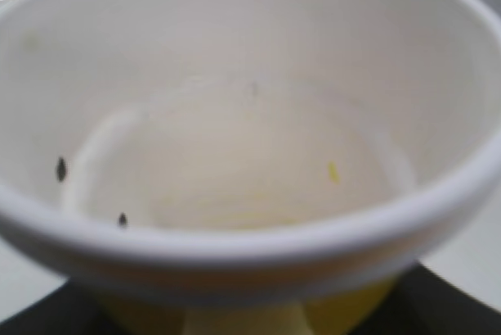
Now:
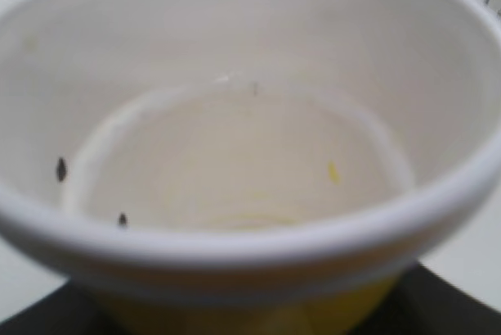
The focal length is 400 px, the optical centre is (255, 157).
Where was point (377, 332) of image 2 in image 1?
on the gripper
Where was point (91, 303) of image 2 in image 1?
on the gripper
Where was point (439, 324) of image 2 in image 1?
on the gripper
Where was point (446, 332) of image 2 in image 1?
on the gripper
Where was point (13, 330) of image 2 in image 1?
on the gripper
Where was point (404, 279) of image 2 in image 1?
on the gripper
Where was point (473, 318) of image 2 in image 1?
on the gripper
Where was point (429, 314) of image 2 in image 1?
on the gripper
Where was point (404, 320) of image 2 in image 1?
on the gripper
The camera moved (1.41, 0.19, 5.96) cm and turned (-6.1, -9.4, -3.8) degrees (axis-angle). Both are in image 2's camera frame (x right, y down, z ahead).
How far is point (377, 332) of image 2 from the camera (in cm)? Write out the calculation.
Match in image 1: it moves with the camera, so can't triangulate
Estimated depth ~ 7.9 cm
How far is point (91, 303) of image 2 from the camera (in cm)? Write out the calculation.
Match in image 1: it moves with the camera, so can't triangulate
Estimated depth ~ 7.4 cm
